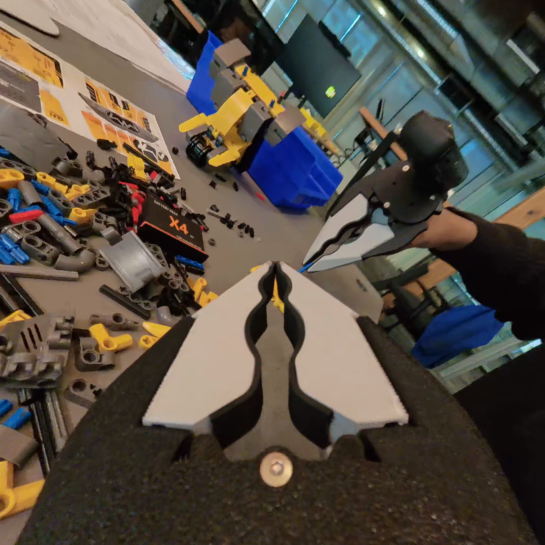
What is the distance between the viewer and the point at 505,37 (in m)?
3.459

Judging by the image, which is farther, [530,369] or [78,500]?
[530,369]

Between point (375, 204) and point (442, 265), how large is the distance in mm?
2614

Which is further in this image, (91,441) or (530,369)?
(530,369)

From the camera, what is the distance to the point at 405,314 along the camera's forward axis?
209.2 cm

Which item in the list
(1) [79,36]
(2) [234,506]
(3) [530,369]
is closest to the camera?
(2) [234,506]

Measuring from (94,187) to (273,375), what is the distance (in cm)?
18.8

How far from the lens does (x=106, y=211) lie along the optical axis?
0.199m

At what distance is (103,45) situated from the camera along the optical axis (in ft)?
1.327

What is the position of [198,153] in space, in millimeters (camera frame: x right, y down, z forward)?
(-90, -143, 354)

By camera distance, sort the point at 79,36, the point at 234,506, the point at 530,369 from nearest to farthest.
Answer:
the point at 234,506, the point at 530,369, the point at 79,36

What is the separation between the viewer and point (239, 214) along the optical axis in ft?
1.198

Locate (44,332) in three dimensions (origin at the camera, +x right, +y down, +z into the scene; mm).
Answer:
(-97, 26, 119)

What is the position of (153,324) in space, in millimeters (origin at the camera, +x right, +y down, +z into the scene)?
(-70, 32, 163)

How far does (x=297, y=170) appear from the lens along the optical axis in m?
0.457

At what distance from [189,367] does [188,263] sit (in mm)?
160

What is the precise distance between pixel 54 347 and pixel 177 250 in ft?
0.378

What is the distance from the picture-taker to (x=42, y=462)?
0.315 feet

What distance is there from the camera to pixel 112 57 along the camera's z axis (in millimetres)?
406

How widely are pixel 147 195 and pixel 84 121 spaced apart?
0.356 ft

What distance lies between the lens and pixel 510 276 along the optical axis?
1.089ft

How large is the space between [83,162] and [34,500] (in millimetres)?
219
